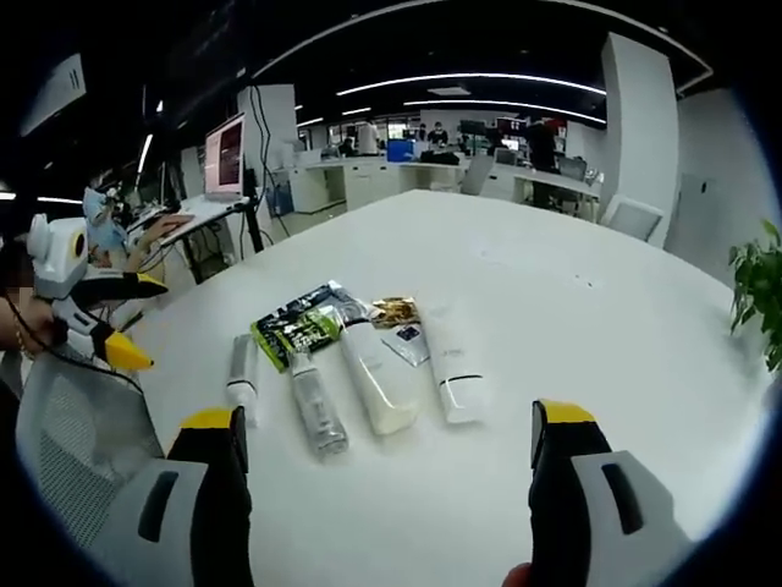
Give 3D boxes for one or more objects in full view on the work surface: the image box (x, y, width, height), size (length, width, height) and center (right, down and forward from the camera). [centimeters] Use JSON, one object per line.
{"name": "white plastic bottle", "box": [340, 305, 80, 130], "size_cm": [19.7, 4.3, 4.1], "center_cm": [-3.0, 6.2, 27.3]}
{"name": "white plastic bottle", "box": [419, 305, 69, 118], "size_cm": [17.7, 5.9, 3.1], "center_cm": [6.5, 6.1, 27.5]}

